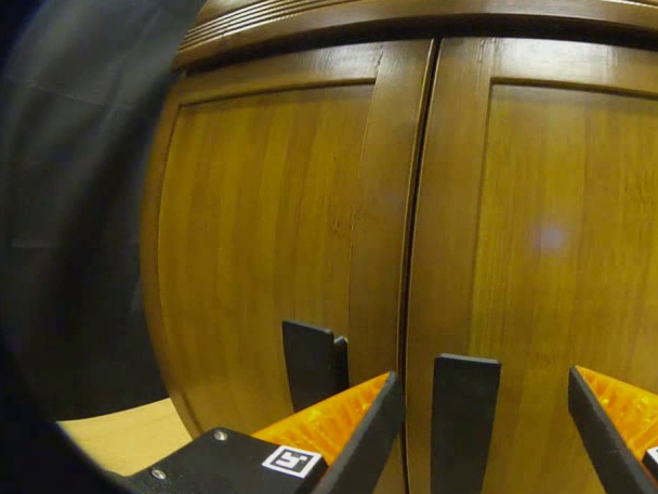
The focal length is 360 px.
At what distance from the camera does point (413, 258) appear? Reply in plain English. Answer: Looks like 16.6 cm.
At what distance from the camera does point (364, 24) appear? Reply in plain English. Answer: Looks like 18.0 cm.
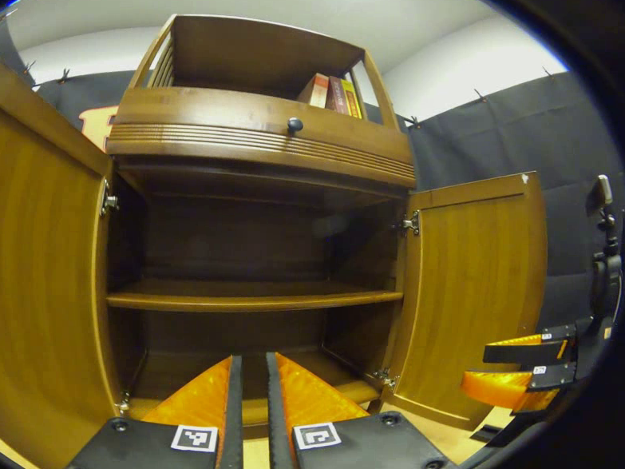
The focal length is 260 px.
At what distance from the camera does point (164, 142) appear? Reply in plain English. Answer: Looks like 29.8 cm.
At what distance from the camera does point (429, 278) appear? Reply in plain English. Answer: Looks like 43.9 cm.
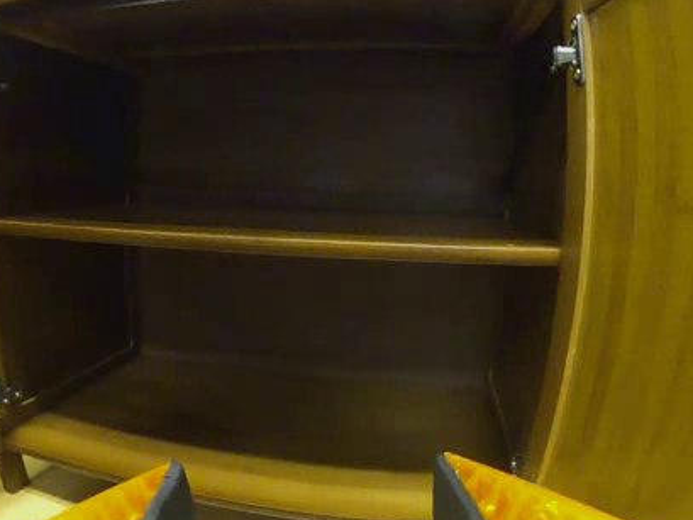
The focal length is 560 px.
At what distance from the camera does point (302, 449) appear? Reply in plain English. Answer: Looks like 50.2 cm.
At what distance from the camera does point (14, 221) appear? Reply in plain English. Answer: Looks like 40.3 cm.
